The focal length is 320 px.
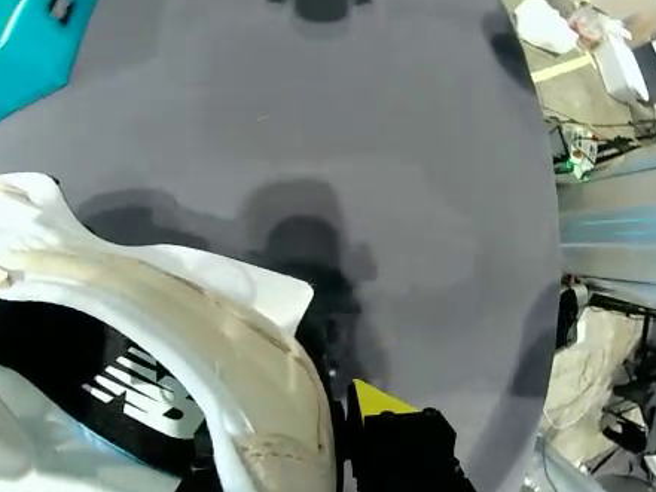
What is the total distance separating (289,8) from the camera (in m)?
0.302

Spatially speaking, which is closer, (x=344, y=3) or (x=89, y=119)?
(x=89, y=119)

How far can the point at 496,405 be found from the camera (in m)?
0.322

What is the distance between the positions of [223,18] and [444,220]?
13.94 inches

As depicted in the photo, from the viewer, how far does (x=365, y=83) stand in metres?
0.309

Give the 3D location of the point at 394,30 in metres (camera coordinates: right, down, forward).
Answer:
(0.081, -0.265, 0.313)

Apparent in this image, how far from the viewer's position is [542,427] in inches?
45.65

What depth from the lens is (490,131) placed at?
322 millimetres

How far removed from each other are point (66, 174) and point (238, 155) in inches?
9.00

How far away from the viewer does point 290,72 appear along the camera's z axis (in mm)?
302

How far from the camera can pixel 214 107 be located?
0.294m

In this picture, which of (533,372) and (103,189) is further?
(533,372)

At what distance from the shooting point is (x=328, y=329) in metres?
0.304

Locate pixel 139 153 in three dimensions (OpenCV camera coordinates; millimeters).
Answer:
(-204, -102, 286)

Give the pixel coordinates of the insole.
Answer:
(128, 390)

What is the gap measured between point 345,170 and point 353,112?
65mm

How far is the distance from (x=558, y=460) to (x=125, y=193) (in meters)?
1.647
